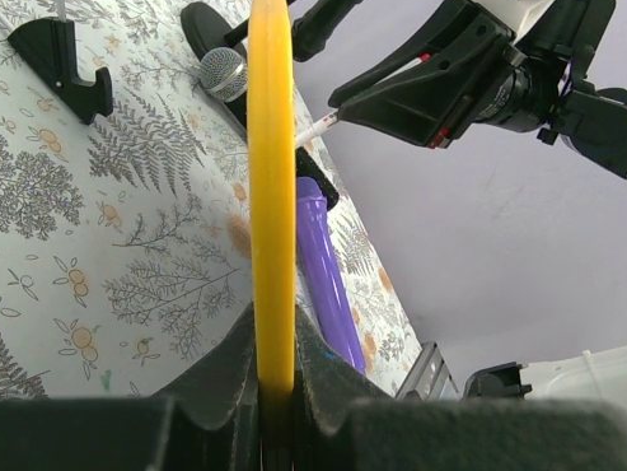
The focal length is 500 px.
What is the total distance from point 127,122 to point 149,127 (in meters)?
0.024

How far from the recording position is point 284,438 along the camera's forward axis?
0.092 meters

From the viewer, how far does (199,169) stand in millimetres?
444

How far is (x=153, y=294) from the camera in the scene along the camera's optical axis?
324mm

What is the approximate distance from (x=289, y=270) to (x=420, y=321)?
785 millimetres

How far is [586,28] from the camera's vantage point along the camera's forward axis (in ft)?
1.353

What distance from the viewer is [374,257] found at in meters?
0.771

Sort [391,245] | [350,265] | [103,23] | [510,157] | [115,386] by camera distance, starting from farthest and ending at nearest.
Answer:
[391,245]
[510,157]
[350,265]
[103,23]
[115,386]

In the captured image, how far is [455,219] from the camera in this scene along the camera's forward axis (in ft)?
2.607

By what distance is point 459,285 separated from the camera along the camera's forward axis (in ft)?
2.633

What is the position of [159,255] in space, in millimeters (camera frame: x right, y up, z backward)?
(-109, -14, -347)

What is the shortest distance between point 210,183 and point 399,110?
0.587 ft

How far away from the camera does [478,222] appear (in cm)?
78.3

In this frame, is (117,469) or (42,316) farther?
(42,316)

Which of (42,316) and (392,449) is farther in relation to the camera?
(42,316)

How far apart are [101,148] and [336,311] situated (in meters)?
0.274

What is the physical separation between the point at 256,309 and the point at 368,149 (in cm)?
77.5

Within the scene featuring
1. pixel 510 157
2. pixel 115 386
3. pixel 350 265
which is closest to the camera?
pixel 115 386

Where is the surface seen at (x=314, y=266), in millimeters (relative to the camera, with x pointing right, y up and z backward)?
(1, -33, -521)

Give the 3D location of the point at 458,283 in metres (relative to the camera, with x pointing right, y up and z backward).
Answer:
(0.229, -0.076, -0.803)

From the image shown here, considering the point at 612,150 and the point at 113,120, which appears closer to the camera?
the point at 113,120

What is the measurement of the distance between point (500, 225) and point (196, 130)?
0.503m

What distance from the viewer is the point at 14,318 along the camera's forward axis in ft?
0.764
